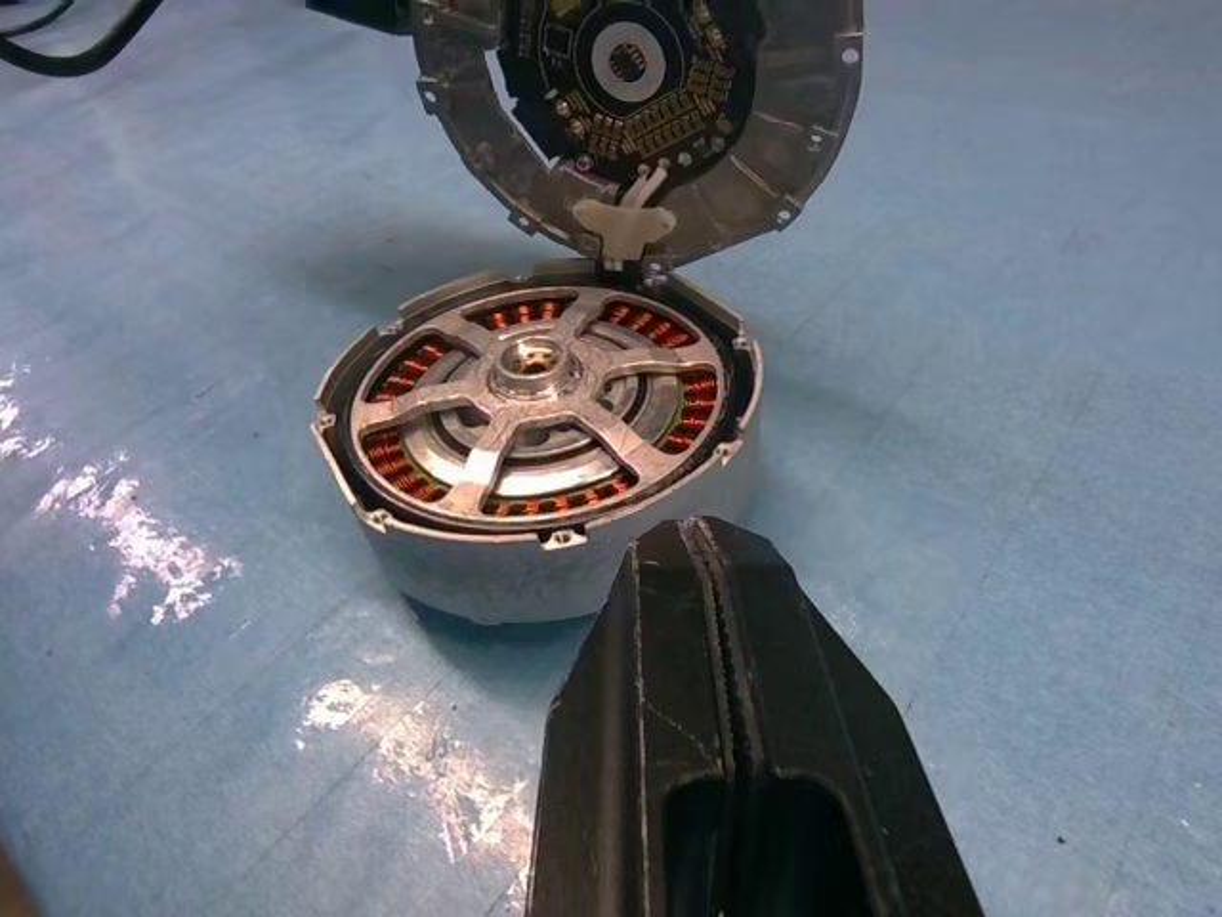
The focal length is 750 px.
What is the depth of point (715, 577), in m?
0.08
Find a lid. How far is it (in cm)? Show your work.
Position in the image: (673, 132)
Edge pixels: (449, 136), (842, 136)
Apparent size = 842 - 449 = 393 px
True size ≈ 9.5 cm
Depth = focal length × true size / apparent size = 750 × 9.5 / 393 = 18.1 cm
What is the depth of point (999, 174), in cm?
30.6
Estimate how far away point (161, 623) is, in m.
0.18
